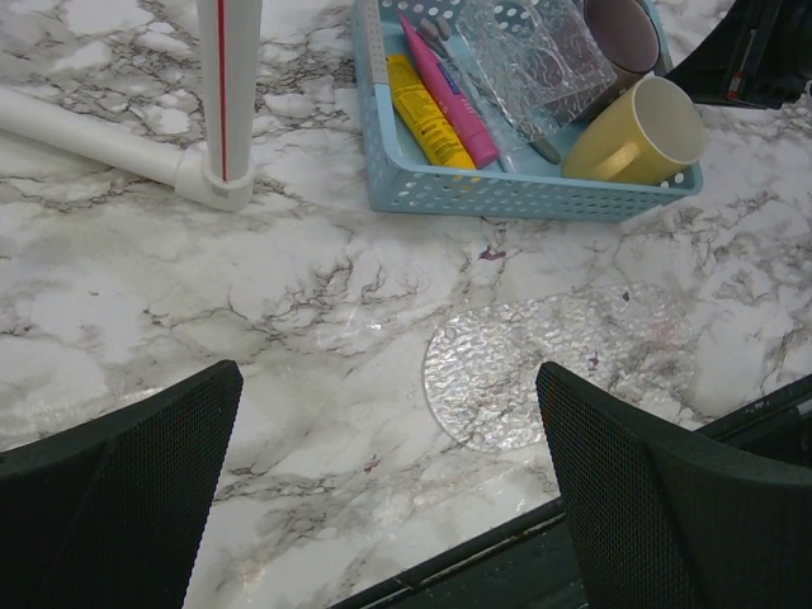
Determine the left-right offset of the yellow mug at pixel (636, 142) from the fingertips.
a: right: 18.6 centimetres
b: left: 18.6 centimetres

a

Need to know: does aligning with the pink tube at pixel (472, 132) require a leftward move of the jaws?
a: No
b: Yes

a

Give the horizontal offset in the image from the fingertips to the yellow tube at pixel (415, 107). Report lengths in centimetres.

Right: 1.2 centimetres.

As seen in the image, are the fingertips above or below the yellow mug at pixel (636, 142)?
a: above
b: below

b

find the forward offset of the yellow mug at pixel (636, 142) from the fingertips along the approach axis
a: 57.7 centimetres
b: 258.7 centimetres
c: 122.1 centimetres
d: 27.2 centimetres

d

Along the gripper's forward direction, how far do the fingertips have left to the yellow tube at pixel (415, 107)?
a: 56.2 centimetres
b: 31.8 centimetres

b

